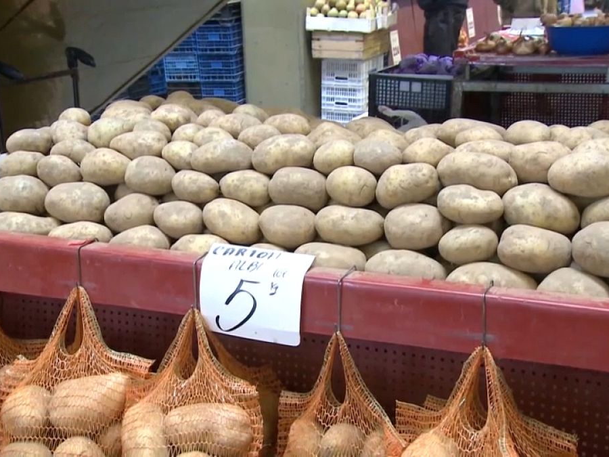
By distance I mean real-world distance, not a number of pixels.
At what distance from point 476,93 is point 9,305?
3.55 metres

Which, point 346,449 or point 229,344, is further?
point 229,344

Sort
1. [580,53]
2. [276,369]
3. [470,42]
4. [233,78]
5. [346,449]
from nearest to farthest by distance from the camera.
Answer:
[346,449] < [276,369] < [580,53] < [233,78] < [470,42]

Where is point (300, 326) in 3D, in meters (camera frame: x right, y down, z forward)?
(-0.01, 0.24, 1.84)

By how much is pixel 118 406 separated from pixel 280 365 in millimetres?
450

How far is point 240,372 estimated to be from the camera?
2031 millimetres

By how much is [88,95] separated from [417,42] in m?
5.16

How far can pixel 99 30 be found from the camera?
517 centimetres

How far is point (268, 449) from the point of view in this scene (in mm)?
2053

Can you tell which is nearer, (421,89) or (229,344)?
(229,344)

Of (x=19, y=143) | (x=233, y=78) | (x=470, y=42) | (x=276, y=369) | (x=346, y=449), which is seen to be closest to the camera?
(x=346, y=449)

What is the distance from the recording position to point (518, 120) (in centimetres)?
508

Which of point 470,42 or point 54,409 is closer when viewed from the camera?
point 54,409

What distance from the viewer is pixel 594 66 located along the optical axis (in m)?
4.47

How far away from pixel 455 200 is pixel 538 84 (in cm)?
300

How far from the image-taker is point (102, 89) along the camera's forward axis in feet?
18.7

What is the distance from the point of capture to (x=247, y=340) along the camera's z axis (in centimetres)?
215

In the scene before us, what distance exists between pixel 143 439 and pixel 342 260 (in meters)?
0.64

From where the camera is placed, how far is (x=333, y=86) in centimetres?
733

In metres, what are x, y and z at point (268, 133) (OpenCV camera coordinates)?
(-0.11, -0.29, 2.33)

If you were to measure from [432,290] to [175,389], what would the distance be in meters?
0.71

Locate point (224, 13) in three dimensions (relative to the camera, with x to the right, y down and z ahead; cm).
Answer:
(-74, -198, 709)

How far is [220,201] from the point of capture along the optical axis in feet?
6.99
